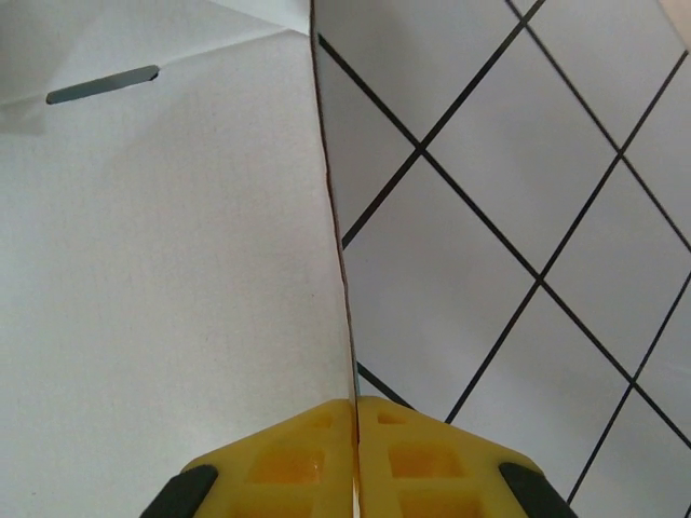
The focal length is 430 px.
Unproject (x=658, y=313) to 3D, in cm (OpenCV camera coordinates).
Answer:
(20.0, 3.2, 27.0)

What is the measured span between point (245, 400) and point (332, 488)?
0.11m

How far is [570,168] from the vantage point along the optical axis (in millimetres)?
243

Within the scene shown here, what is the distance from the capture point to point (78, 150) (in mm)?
146

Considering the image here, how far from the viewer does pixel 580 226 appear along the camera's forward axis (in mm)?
245

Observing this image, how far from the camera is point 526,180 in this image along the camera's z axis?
23.1cm

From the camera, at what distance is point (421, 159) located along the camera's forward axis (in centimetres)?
20.7

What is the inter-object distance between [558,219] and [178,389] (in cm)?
21.2

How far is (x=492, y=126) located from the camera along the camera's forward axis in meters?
0.22

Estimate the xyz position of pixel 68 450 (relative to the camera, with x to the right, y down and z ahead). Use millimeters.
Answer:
(-96, 65, 146)

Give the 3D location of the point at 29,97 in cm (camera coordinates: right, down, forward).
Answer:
(-10.8, -5.7, 14.4)

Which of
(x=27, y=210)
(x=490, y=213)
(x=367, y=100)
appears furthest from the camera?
(x=490, y=213)

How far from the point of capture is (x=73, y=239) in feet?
0.48

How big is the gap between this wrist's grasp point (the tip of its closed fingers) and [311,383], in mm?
68

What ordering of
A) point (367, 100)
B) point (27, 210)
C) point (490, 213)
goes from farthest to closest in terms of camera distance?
1. point (490, 213)
2. point (367, 100)
3. point (27, 210)

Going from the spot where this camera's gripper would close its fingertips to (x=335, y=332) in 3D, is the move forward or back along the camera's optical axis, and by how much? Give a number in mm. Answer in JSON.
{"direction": "forward", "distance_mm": 68}

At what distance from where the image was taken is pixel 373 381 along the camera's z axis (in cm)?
19.8

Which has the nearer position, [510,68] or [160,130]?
[160,130]

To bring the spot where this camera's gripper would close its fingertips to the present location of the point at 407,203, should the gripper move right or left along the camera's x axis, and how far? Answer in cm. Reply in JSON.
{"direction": "right", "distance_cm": 2.8}

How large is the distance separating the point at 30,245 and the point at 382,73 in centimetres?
16.0

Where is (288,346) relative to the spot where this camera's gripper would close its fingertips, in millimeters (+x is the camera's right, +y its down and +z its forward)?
(-23, -3, 66)

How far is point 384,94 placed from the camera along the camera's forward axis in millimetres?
200

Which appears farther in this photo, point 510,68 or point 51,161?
point 510,68

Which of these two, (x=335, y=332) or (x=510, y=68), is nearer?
(x=335, y=332)

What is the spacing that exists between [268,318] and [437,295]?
0.299 feet

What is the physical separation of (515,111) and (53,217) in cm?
21.9

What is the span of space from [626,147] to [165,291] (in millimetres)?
273
